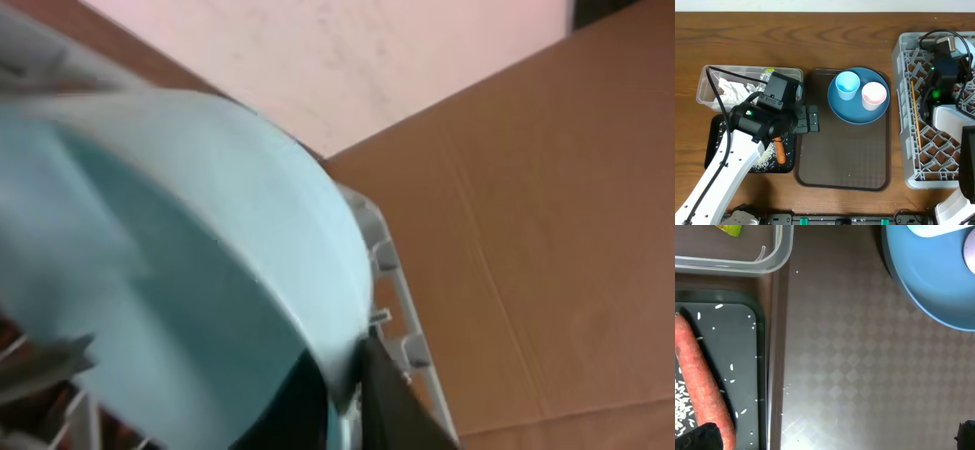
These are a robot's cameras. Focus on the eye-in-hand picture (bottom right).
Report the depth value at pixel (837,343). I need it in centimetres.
About 26cm
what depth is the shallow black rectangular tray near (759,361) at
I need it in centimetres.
About 25cm
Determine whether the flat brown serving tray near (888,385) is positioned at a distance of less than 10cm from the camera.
Nope
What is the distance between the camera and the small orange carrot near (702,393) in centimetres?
About 22cm
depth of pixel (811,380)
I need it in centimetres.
About 26cm
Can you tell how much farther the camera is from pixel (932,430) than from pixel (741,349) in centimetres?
About 5cm
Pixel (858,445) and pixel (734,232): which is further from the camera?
Pixel (858,445)
